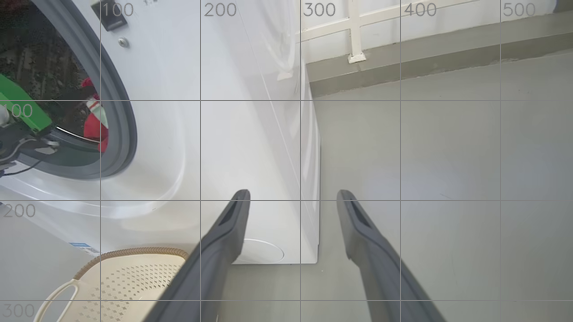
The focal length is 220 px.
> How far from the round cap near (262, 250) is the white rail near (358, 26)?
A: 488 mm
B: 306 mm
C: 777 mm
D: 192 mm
C
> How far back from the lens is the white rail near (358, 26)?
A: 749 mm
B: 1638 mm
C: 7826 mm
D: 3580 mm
A
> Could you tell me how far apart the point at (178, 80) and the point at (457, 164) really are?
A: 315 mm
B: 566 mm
B
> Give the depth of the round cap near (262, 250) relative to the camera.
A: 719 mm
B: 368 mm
B
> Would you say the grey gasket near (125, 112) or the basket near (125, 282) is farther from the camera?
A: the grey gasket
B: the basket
B
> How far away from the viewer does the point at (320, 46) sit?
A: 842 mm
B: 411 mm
A
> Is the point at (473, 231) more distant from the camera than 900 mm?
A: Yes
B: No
B
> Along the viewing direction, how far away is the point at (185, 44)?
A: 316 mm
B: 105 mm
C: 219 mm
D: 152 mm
D
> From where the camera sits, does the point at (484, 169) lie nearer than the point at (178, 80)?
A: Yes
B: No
B
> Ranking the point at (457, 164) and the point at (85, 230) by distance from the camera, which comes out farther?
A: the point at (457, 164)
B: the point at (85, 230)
A
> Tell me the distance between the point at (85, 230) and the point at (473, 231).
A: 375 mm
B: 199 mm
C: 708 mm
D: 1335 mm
C
